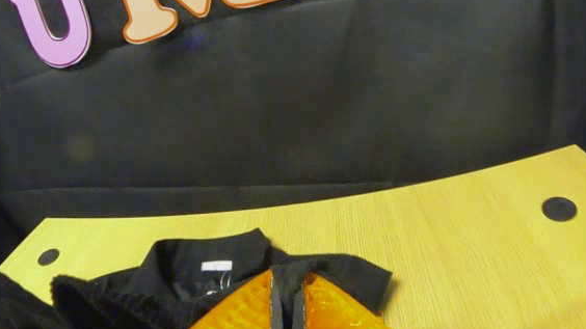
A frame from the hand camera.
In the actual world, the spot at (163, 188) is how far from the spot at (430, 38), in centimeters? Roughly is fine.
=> Approx. 61 cm.
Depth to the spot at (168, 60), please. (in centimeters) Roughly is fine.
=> Approx. 56 cm.
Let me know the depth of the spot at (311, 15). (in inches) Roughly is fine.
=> Approx. 19 in.
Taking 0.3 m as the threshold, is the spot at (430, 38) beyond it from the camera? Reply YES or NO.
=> YES.
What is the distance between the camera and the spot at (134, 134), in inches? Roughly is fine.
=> Approx. 25 in.
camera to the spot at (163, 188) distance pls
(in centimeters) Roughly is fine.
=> Approx. 70 cm.
